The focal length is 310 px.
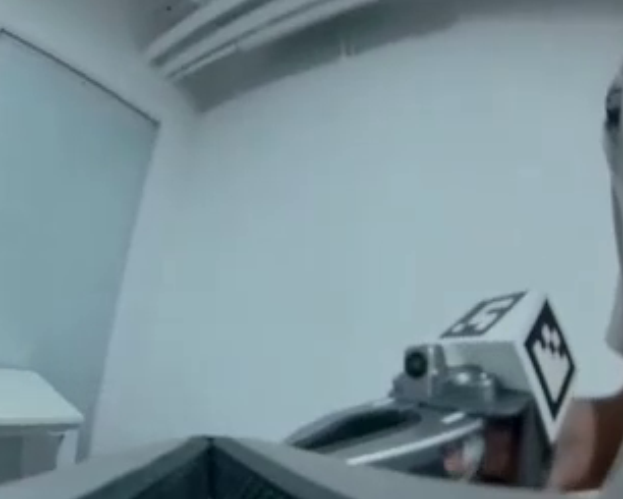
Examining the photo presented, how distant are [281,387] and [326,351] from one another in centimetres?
26.8

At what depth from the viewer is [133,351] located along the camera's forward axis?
1.708 m

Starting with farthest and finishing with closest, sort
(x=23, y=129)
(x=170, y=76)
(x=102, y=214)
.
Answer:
1. (x=170, y=76)
2. (x=102, y=214)
3. (x=23, y=129)

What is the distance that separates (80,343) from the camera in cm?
139.6

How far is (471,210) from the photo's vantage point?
1.302m

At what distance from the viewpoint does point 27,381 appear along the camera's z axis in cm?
93.0

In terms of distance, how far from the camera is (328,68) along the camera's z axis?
6.015 ft

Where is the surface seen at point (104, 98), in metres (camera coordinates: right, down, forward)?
(-1.219, -1.030, 1.581)

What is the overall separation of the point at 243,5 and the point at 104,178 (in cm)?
140.0

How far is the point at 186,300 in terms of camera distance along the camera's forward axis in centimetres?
171.2

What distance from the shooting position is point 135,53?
177.4 centimetres

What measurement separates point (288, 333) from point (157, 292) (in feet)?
3.263

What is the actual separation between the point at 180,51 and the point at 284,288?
179.8 cm

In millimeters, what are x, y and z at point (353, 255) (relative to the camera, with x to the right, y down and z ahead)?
(184, 26, 1432)

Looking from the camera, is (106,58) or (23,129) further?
(106,58)

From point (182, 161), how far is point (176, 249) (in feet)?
2.335

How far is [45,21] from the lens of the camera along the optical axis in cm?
118.8

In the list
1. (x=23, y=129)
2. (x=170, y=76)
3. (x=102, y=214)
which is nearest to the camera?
(x=23, y=129)

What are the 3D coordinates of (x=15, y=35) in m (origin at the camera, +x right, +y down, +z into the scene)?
(-1.482, -1.327, 1.030)

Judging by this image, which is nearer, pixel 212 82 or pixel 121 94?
pixel 121 94

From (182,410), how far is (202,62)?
2.259 metres

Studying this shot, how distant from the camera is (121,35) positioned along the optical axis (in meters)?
1.666

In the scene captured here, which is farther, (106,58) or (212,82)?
(212,82)
